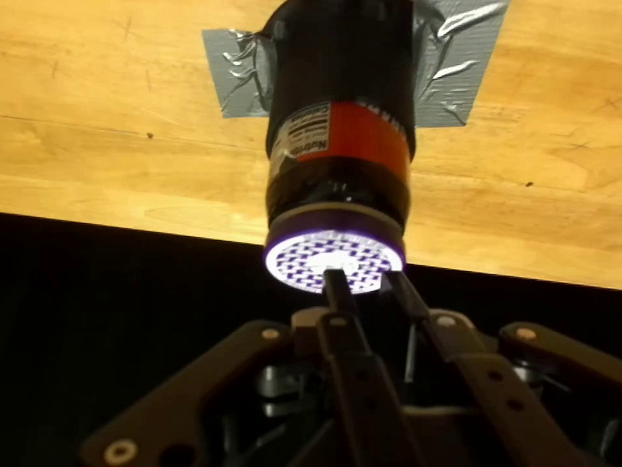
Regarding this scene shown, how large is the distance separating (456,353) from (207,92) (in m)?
0.254

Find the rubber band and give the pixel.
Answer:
(337, 207)

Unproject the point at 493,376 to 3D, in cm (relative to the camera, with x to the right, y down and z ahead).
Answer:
(3.7, 2.9, 10.0)

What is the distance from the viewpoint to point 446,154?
352 millimetres

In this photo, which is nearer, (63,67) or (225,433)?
(225,433)

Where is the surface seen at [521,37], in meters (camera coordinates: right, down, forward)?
(0.114, -0.106, 0.267)

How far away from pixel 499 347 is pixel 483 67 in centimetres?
20.8

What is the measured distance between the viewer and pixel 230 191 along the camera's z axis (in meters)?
0.398

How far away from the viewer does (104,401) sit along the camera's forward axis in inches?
22.90

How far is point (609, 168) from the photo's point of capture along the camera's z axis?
0.354m

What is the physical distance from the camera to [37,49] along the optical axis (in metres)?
0.286

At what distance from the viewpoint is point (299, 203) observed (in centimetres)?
19.9

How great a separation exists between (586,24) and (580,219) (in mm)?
195

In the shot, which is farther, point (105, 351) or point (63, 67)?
point (105, 351)

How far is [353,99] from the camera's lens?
22.3 cm

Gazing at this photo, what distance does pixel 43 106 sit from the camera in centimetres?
32.8

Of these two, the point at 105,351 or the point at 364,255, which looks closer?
the point at 364,255

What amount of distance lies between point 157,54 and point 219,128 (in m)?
0.069
